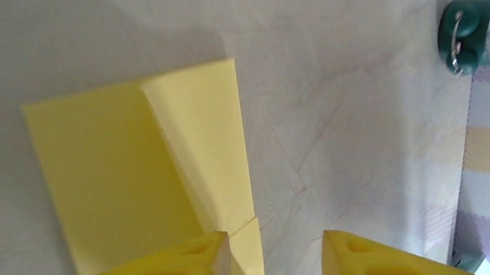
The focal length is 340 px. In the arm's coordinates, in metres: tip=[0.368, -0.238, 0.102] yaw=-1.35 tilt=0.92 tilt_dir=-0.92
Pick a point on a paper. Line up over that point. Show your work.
Paper: pixel (130, 171)
Where the gripper would land: (129, 189)
Gap right in the image ~ 0.001 m
Gap up in the image ~ 0.007 m
Image right, in the arm's axes = (cos(yaw), sin(yaw)) = (cos(-1.35), sin(-1.35)) = (0.219, -0.976)
Image up, in the arm's axes = (-sin(yaw), cos(yaw)) = (0.976, 0.219)
Move = gap right * image right + gap up * image up = 0.001 * (0.219, -0.976) + 0.007 * (0.976, 0.219) = (0.007, 0.001) m
New position = tip + move = (0.368, -0.238) + (0.007, 0.001) = (0.375, -0.237) m
Distance to move = sqrt(0.007**2 + 0.001**2) = 0.007 m
Lined up to begin with (within 0.02 m)? 0.007 < 0.02, so yes
